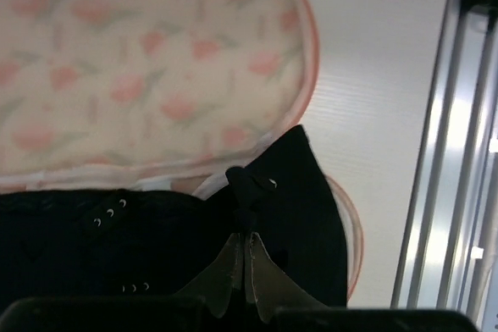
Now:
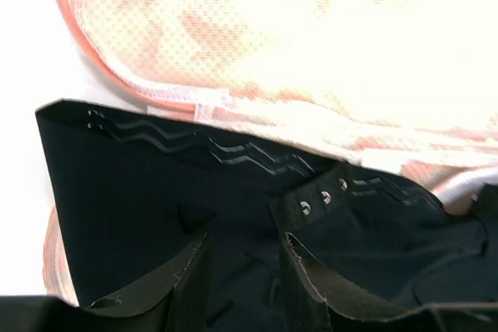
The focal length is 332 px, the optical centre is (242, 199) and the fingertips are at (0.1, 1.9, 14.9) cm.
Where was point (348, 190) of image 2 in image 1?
[129, 204]
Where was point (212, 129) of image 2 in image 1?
[32, 192]
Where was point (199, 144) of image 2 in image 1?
[25, 202]
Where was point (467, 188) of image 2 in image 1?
[215, 185]
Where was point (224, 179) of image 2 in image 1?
[45, 219]
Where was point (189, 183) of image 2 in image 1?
[22, 226]
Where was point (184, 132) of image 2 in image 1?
[15, 198]
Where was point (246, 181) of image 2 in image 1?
[57, 217]
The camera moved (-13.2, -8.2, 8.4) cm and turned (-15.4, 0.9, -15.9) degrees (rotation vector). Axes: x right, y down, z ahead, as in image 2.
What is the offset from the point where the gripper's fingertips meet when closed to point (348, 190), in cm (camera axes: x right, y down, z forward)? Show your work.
In image 1: (129, 204)
Lens distortion: small
Without the rotation = (129, 204) rotated by (15.4, -0.9, 15.9) degrees = (134, 80)
Disparity in x = 134 − 348 = -214 px
Pixels from centre = 134 − 242 = -108 px
Depth = (focal length × move right − pixels from centre × move ahead) / disparity = (332 × (-13.2) − (-108) × 8.4) / (-214) = (-4382.4 − (-907.2)) / (-214) = -3475.2 / (-214) = 16.2 cm
Right of the camera = (x − centre x) × depth / focal length = (348 − 242) × 16.2 / 332 = 5.2 cm
Down from the camera = (y − centre y) × depth / focal length = (190 − 199) × 16.2 / 332 = -0.4 cm
Offset = (right, down, depth) − fingertips = (5.2, -0.4, 16.2) − (0.1, 1.9, 14.9) = (5.1, -2.3, 1.3) cm
Between the fingers? no
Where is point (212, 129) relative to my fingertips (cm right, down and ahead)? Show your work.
In image 1: (32, 192)
Lens distortion: small
Without the rotation = (32, 192) rotated by (15.4, -0.9, 15.9) degrees = (34, 36)
Disparity in x = 34 − 212 = -178 px
Pixels from centre = 34 − 242 = -208 px
Depth = (focal length × move right − pixels from centre × move ahead) / disparity = (332 × (-13.2) − (-208) × 8.4) / (-178) = (-4382.4 − (-1747.2)) / (-178) = -2635.2 / (-178) = 14.8 cm
Right of the camera = (x − centre x) × depth / focal length = (212 − 242) × 14.8 / 332 = -1.3 cm
Down from the camera = (y − centre y) × depth / focal length = (129 − 199) × 14.8 / 332 = -3.1 cm
Offset = (right, down, depth) − fingertips = (-1.3, -3.1, 14.8) − (0.1, 1.9, 14.9) = (-1.4, -5.0, -0.1) cm
Between the fingers? no
